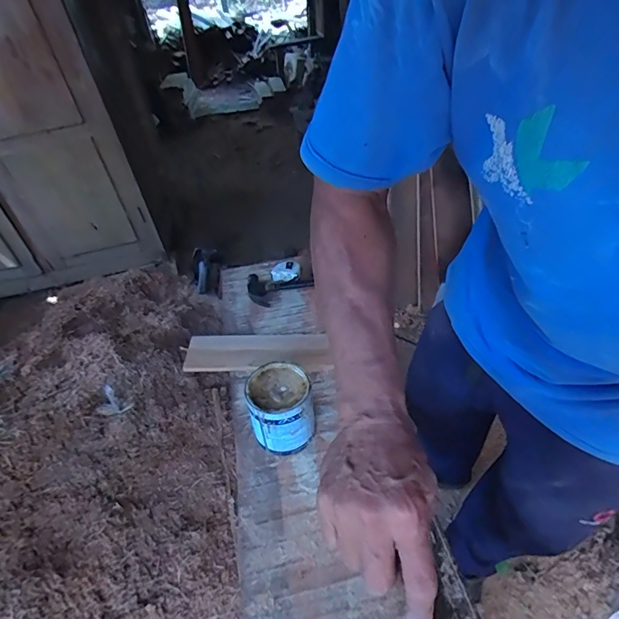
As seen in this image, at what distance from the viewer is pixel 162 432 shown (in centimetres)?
120.5

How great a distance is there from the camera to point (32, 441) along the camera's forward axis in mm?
1021

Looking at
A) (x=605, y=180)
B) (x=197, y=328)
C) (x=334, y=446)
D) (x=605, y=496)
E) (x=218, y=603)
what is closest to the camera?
(x=605, y=180)

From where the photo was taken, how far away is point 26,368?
53.08 inches

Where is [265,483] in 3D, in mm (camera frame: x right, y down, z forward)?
(-74, 293, 713)

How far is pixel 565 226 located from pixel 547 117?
0.074m

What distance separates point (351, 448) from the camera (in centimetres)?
32.5

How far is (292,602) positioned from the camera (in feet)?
1.892

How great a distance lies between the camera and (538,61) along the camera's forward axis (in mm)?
220

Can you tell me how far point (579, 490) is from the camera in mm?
586

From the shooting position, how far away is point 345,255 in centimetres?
36.8

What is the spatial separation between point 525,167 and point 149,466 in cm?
115.2

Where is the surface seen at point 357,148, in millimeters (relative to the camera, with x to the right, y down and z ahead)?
(37, -123, 322)

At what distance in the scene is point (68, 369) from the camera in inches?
51.71

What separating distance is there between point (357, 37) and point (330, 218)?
0.457 ft

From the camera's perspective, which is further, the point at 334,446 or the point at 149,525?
the point at 149,525

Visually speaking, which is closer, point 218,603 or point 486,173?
point 486,173

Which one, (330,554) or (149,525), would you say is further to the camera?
(149,525)

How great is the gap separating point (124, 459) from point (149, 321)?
0.652m

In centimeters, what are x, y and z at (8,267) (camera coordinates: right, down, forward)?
(-130.9, -18.2, 183.8)

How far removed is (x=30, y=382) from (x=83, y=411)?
12.65 inches

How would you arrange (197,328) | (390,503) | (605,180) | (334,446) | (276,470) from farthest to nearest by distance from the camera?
(197,328)
(276,470)
(334,446)
(390,503)
(605,180)

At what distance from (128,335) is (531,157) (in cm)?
146.8
